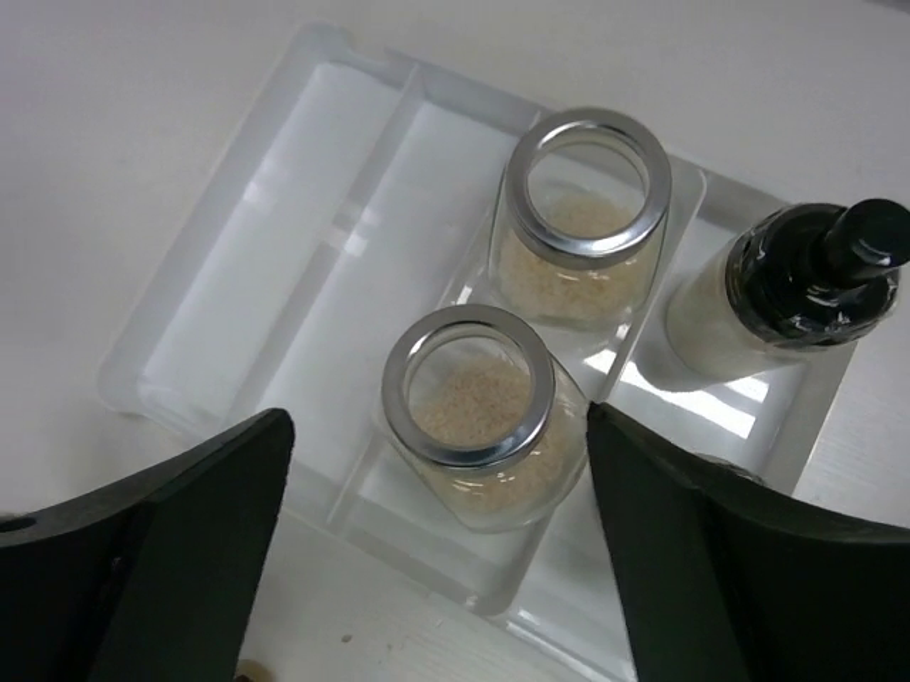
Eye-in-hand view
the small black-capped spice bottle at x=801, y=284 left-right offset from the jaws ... right by 13 cm
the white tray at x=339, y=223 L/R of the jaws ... left
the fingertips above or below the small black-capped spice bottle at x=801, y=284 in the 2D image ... below
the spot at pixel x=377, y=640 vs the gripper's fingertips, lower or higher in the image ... lower
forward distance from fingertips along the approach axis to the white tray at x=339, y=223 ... 20 cm
